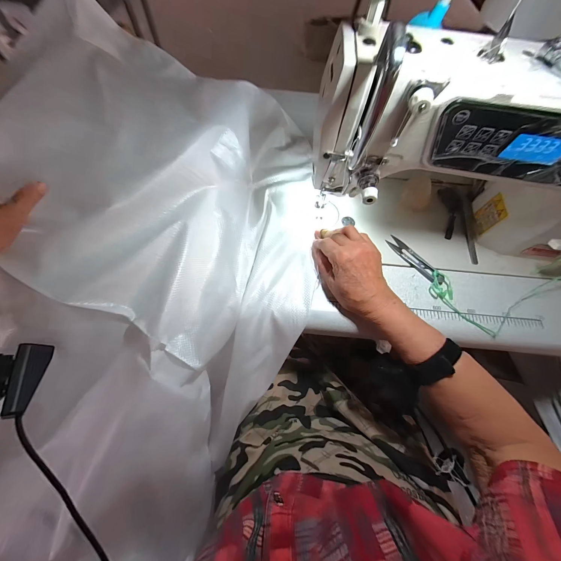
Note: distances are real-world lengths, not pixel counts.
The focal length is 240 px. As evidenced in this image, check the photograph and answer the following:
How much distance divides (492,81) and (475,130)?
0.114ft

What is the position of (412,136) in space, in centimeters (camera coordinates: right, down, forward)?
(12.6, -13.8, 23.3)

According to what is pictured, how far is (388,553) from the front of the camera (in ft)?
0.654

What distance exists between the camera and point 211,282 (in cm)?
32.9

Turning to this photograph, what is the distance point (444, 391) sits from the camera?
0.277 m

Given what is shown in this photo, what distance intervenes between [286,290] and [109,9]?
1663 millimetres

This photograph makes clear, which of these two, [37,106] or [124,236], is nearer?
[124,236]

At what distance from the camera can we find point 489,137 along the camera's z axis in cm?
22.0

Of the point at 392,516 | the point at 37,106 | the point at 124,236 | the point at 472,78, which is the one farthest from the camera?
the point at 37,106

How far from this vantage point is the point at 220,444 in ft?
1.306

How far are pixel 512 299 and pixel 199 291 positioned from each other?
43.7cm

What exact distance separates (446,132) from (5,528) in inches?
24.53

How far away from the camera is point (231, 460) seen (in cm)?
40.3

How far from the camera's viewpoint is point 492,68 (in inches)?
7.78

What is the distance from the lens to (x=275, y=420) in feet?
1.412

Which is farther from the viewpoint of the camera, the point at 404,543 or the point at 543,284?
the point at 543,284

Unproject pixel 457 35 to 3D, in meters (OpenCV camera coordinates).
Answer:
(0.155, -0.215, 0.214)

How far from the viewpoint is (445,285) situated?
354mm

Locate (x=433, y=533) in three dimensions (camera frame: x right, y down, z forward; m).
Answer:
(0.118, 0.194, 0.187)

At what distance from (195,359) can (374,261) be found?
0.869 feet

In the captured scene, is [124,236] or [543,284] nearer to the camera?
[124,236]

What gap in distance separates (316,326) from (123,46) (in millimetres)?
608

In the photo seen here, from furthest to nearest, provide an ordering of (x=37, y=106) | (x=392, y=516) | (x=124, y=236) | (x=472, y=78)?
(x=37, y=106) > (x=124, y=236) > (x=392, y=516) > (x=472, y=78)
